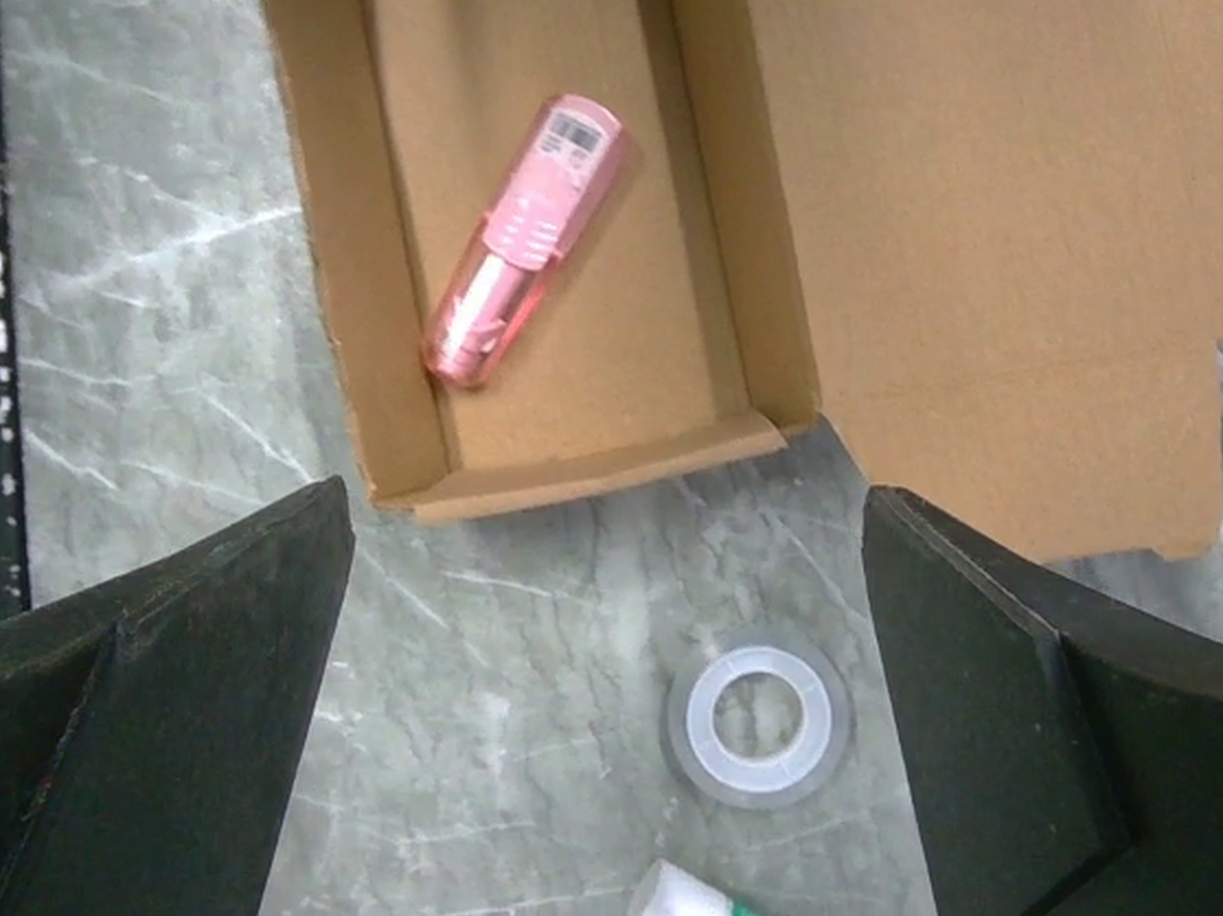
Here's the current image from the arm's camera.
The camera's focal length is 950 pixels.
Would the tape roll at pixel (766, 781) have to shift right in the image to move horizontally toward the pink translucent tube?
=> no
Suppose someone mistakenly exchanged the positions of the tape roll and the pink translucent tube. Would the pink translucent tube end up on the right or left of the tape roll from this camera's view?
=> right
